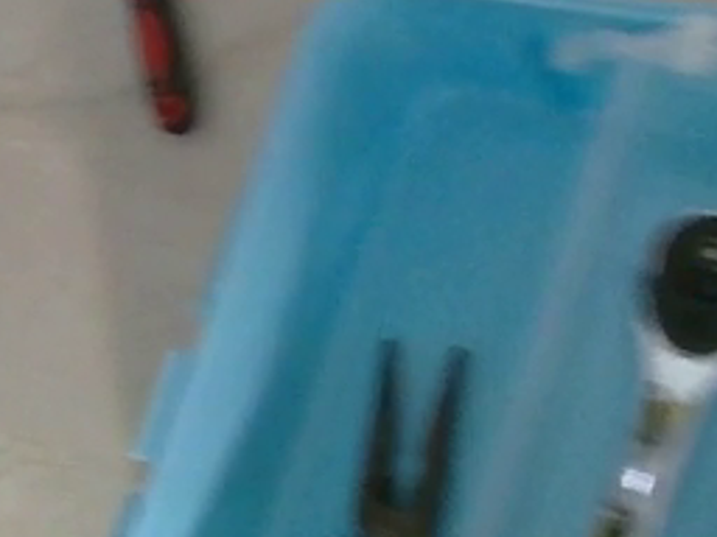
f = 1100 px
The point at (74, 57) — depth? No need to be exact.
About 17 inches.
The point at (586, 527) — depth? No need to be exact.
About 9 inches.
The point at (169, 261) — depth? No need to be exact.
About 16 inches.
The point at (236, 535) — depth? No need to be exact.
About 13 inches.
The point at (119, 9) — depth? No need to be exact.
About 17 inches.
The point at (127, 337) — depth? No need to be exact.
About 15 inches.
